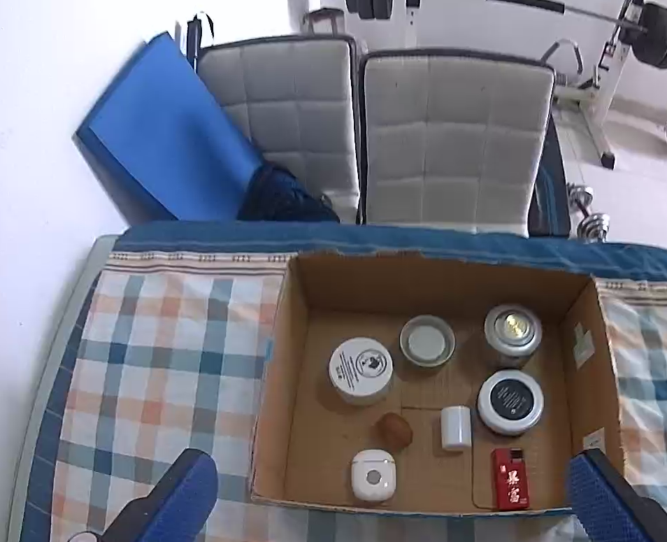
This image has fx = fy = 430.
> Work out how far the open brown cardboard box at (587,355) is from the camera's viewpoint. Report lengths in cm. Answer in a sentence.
I'd estimate 40.1 centimetres.
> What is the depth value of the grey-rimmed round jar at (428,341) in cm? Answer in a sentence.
It's about 47.3 centimetres away.
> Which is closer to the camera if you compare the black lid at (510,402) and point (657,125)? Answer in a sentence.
The black lid at (510,402) is closer.
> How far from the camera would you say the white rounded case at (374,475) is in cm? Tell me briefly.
Approximately 38.7 centimetres.
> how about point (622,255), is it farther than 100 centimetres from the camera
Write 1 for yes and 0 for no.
0
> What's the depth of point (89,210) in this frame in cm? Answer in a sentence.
I'd estimate 68.1 centimetres.
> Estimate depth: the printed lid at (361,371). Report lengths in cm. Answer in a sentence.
That's 43.9 centimetres.
